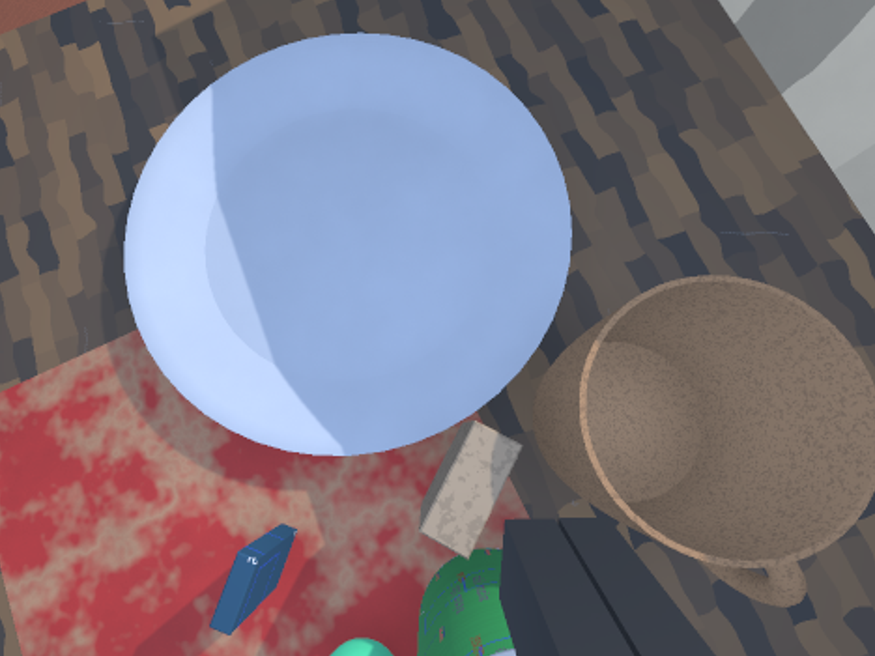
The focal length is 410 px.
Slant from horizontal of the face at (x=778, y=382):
88 degrees
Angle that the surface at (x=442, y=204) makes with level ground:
0 degrees
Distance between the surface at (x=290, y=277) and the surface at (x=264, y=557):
15.3 cm
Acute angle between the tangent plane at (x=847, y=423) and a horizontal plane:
90 degrees
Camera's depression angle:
76 degrees
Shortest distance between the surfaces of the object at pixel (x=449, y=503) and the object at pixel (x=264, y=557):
7.0 cm
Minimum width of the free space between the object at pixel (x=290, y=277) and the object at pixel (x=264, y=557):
4.1 cm
